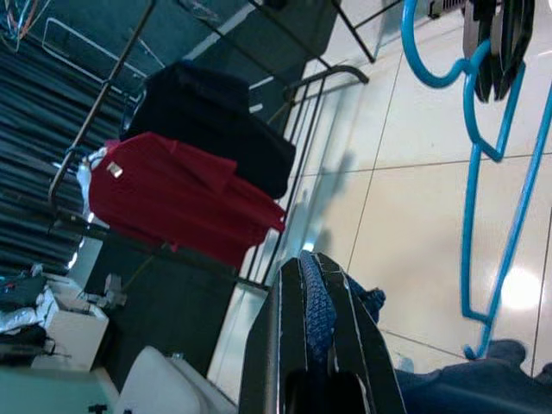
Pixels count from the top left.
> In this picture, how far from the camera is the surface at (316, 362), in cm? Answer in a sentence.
Looking through the camera, the surface at (316, 362) is about 6.7 centimeters away.
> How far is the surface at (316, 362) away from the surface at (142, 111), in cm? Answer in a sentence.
The surface at (142, 111) lies at a distance from the surface at (316, 362) of about 107.7 centimeters.
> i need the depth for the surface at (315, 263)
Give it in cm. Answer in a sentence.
The distance between the lens and the surface at (315, 263) is 9.7 centimeters.
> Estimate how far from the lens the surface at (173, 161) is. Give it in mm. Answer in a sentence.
The estimated depth of the surface at (173, 161) from the camera is 1022 millimeters.
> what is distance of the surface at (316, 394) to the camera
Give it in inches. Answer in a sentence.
The estimated depth of the surface at (316, 394) from the camera is 2.5 inches.
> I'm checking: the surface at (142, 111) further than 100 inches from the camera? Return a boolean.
False
